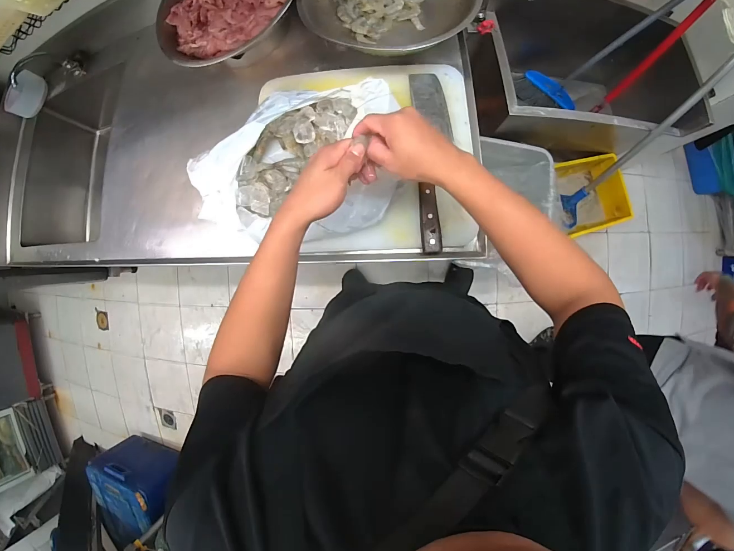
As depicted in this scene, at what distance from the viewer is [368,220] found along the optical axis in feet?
1.774

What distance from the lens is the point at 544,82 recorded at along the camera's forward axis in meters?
0.915

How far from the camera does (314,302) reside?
1437 millimetres

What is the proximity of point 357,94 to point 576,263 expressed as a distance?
0.427 meters

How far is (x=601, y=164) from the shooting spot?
3.606ft

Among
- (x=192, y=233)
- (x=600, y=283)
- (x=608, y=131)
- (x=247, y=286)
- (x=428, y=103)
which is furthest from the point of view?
(x=608, y=131)

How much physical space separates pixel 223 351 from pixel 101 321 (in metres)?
1.873

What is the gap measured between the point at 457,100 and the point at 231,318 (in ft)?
1.695

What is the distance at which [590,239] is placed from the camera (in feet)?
4.497

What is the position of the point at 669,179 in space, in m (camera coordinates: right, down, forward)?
(1.674, -0.490, 1.279)

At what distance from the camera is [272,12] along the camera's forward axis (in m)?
0.466

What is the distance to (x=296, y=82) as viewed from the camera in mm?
547

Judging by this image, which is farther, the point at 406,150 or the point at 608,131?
the point at 608,131

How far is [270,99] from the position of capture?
535 mm

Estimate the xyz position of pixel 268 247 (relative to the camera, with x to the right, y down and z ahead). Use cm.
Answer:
(-11.4, -3.1, 38.3)

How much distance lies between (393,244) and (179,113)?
0.580 meters

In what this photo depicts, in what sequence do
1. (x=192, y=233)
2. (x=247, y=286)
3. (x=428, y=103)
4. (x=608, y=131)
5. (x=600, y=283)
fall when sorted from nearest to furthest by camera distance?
(x=600, y=283) → (x=247, y=286) → (x=428, y=103) → (x=192, y=233) → (x=608, y=131)

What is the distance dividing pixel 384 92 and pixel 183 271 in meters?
1.426

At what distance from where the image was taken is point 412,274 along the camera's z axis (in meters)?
1.351

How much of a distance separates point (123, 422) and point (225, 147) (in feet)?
6.829

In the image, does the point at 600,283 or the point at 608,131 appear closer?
the point at 600,283

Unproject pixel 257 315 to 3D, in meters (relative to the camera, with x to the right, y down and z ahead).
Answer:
(-0.125, 0.046, 0.374)
